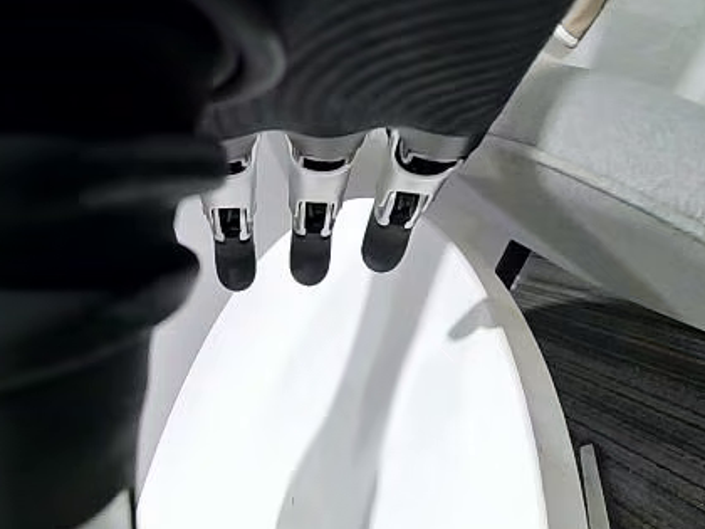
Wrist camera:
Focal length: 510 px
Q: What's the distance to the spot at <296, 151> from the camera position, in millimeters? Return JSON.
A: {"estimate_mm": 112}
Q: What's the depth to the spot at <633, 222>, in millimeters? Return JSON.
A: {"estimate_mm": 273}
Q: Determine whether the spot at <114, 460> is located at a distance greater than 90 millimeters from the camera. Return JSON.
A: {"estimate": false}
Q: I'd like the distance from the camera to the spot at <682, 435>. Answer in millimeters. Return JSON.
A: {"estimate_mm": 664}
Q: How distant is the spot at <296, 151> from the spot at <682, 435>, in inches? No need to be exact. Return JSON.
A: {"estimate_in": 29}
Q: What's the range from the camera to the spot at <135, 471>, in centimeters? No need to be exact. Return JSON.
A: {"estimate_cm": 6}
